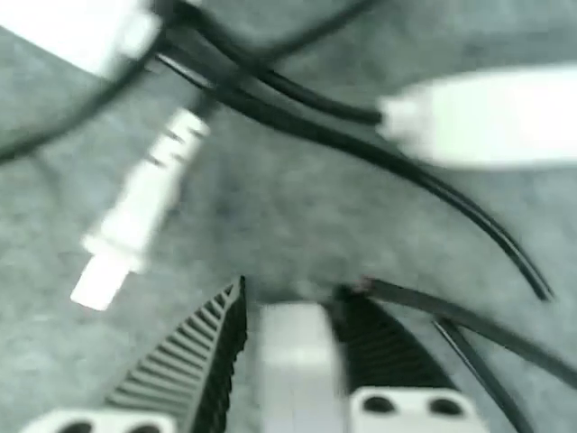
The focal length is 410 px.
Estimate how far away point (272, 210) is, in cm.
10.8
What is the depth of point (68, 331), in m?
0.111
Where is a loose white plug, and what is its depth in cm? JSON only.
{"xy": [136, 207], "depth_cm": 9.4}
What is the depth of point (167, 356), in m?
0.086
